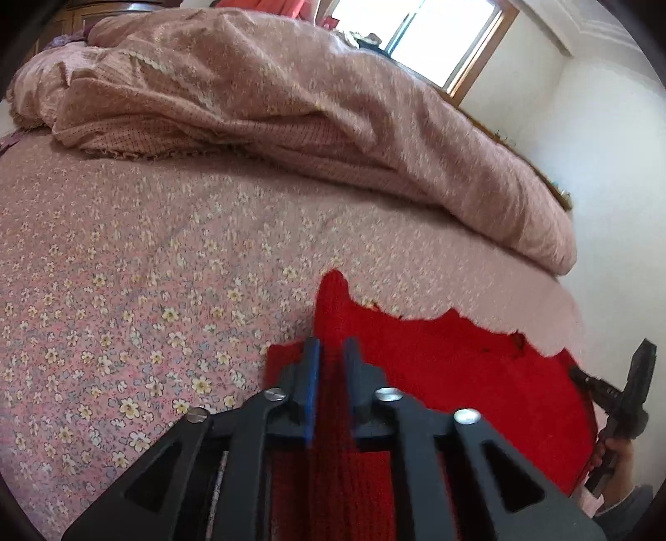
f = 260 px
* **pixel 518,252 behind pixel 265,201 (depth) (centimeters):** 28
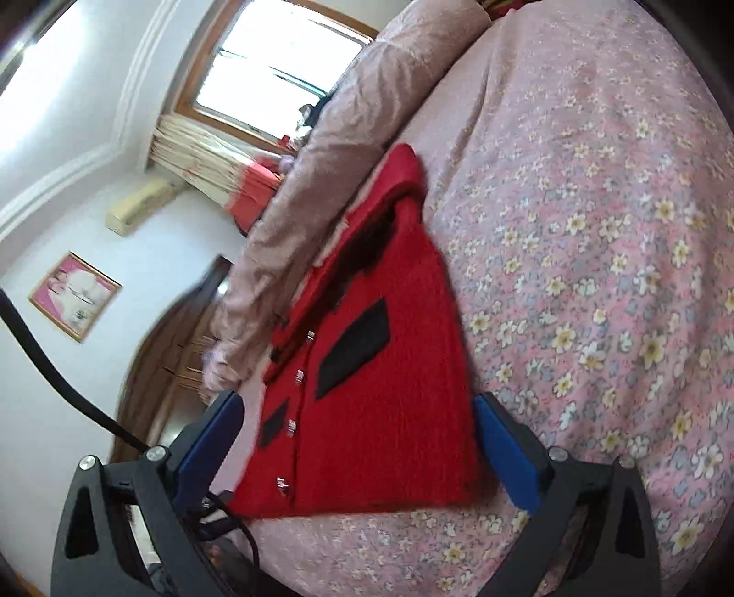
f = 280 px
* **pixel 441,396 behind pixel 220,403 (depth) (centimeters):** 3
